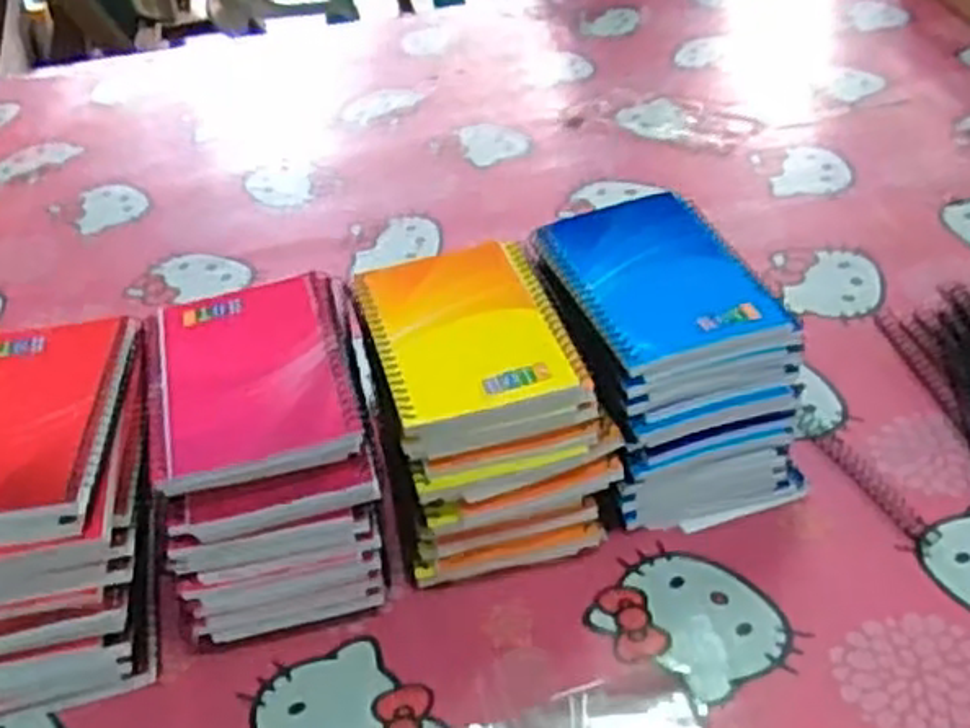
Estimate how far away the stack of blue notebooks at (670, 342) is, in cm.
55.0
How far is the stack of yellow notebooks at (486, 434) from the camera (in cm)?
53.2
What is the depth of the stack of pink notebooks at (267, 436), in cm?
51.1
